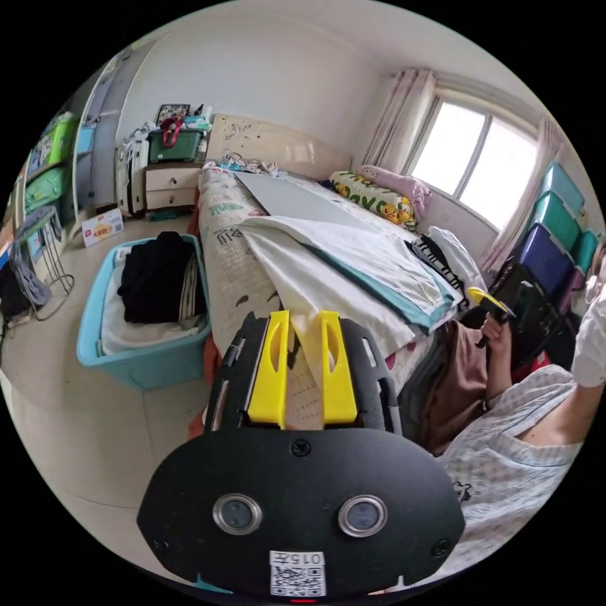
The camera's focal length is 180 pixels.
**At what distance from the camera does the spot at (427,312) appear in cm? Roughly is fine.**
34

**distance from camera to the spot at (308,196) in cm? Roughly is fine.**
102

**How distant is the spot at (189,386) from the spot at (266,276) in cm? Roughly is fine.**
65

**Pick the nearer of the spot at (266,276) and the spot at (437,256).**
spot at (266,276)

